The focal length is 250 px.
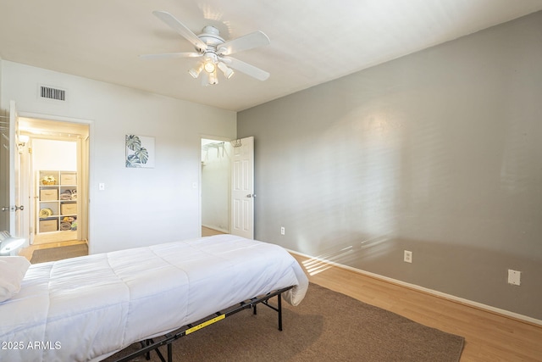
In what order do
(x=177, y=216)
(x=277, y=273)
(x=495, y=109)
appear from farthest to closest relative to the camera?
(x=177, y=216), (x=495, y=109), (x=277, y=273)

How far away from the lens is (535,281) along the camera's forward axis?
2.09m

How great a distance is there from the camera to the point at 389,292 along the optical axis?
269 cm

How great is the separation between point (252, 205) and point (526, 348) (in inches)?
145

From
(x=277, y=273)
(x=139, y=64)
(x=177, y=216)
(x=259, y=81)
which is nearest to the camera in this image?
(x=277, y=273)

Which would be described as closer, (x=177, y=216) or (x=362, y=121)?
(x=362, y=121)

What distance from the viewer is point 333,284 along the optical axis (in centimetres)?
293

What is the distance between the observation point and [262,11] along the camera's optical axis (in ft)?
6.82

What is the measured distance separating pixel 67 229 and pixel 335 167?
661 centimetres

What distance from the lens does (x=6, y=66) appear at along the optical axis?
2.94 meters

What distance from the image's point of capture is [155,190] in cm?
405

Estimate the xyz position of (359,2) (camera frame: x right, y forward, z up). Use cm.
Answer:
(71, 199, 143)

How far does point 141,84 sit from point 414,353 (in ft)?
14.4

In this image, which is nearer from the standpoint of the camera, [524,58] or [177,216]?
[524,58]

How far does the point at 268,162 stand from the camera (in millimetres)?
4539

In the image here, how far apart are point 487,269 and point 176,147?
14.5 feet

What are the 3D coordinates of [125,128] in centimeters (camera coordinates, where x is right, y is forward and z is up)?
(-223, 378, 81)

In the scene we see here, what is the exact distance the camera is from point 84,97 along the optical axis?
11.3 ft

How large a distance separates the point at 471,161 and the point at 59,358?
3.30 metres

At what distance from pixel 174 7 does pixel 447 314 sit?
359cm

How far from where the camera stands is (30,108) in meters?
3.08

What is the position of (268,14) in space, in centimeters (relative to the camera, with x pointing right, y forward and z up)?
(-3, 212, 143)

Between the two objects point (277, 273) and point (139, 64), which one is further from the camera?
point (139, 64)
